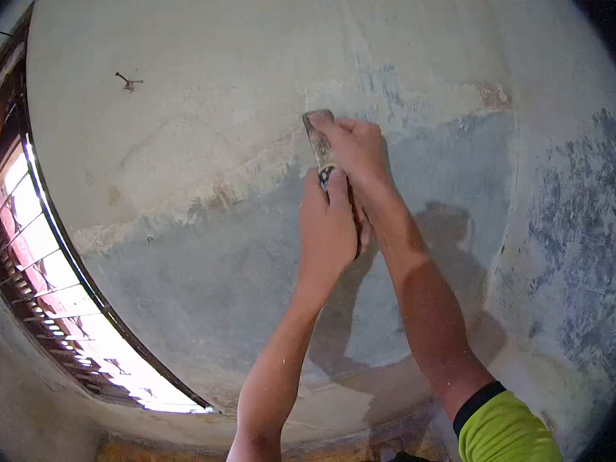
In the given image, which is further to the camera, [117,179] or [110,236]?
[110,236]

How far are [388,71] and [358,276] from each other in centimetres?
35.4

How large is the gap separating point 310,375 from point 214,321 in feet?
1.111

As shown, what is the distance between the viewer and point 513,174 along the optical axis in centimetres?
39.2

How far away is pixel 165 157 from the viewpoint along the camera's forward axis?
0.908 feet

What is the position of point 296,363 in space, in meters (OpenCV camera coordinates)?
(-0.012, 0.150, 0.238)

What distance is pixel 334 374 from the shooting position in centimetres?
60.1

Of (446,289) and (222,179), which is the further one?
(222,179)

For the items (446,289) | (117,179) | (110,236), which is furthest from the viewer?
(110,236)

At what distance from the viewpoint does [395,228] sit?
252 millimetres

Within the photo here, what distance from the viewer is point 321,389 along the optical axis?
649mm

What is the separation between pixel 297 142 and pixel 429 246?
34.2cm

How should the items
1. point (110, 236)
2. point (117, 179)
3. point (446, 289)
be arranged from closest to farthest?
1. point (446, 289)
2. point (117, 179)
3. point (110, 236)

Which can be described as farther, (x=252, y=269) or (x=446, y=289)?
(x=252, y=269)

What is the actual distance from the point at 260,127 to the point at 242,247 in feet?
0.612

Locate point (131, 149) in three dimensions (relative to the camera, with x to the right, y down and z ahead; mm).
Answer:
(-253, -120, 257)

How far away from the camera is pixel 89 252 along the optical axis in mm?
313

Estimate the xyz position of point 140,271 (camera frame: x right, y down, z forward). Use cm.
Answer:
(-30.8, 7.4, 35.2)

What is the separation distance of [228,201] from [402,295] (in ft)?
0.885

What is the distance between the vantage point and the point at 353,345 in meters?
0.542

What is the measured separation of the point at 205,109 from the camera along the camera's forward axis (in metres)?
0.261

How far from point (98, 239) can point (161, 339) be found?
28.1cm

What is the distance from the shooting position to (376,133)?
0.267 m
